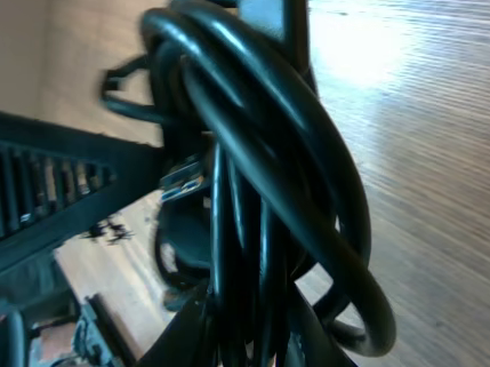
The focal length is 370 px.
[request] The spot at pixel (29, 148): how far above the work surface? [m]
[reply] about 0.195 metres
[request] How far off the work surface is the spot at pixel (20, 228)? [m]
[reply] about 0.198 metres
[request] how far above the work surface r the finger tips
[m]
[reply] about 0.162 metres
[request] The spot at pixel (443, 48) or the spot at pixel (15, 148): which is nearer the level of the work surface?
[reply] the spot at pixel (443, 48)
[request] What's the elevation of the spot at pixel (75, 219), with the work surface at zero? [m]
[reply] about 0.184 metres
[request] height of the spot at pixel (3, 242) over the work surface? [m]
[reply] about 0.202 metres
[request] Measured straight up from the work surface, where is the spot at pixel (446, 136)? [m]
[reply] about 0.000 metres
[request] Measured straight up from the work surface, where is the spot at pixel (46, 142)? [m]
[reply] about 0.191 metres
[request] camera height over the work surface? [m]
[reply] about 0.227 metres
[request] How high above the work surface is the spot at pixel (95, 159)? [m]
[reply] about 0.178 metres
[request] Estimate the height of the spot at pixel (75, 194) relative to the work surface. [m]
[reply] about 0.183 metres
